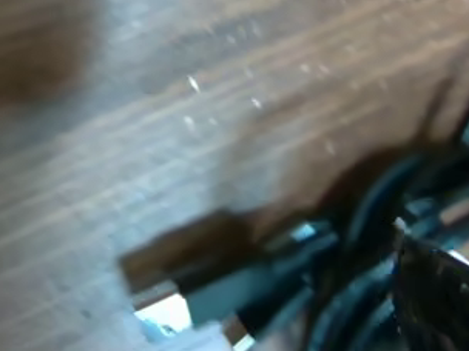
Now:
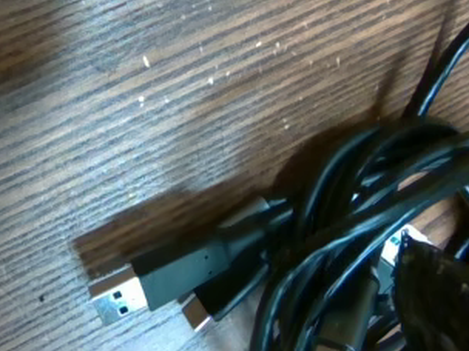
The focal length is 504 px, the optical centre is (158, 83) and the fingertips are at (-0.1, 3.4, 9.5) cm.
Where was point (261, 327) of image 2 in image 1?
out of view
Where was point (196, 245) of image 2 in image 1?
[240, 266]
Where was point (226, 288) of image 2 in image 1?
[267, 309]
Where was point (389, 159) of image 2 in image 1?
[437, 185]
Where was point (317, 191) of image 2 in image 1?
[361, 218]
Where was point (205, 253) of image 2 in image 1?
[249, 274]
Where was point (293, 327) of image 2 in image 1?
out of view
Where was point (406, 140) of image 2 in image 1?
[455, 167]
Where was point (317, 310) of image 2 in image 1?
[362, 337]
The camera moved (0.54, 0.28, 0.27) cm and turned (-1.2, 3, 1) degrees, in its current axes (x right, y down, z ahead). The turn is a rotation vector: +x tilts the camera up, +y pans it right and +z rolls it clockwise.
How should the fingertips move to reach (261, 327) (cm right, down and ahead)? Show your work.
Same point in image 1: out of view, so can't triangulate
Depth by eye: about 12.7 cm
Right of the camera = (x - centre x) * depth / focal length = (261 - 158) * 12.7 / 504 = 2.6 cm
Down from the camera = (y - centre y) * depth / focal length = (327 - 83) * 12.7 / 504 = 6.1 cm
Offset = (right, down, depth) - fingertips = (2.6, 6.1, 12.7) - (-0.1, 3.4, 9.5) = (2.7, 2.7, 3.2) cm
Is that point where the fingertips would close? no
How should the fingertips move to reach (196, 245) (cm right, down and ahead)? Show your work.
Same point in image 1: (240, 266)
Lens distortion: small
Without the rotation = (240, 266) rotated by (1.2, -3, -1) degrees = (216, 252)
Disparity in x = 216 - 196 = 20 px
Pixels from centre = 216 - 158 = 58 px
Depth = (focal length * move right - pixels from centre * move ahead) / disparity = (504 * 0.54 - 58 * 0.27) / 20 = (272.16 - 15.66) / 20 = 256.5 / 20 = 12.8 cm
Right of the camera = (x - centre x) * depth / focal length = (196 - 158) * 12.8 / 504 = 1.0 cm
Down from the camera = (y - centre y) * depth / focal length = (245 - 83) * 12.8 / 504 = 4.1 cm
Offset = (right, down, depth) - fingertips = (1.0, 4.1, 12.8) - (-0.1, 3.4, 9.5) = (1.1, 0.7, 3.3) cm
Is that point where the fingertips would close? no
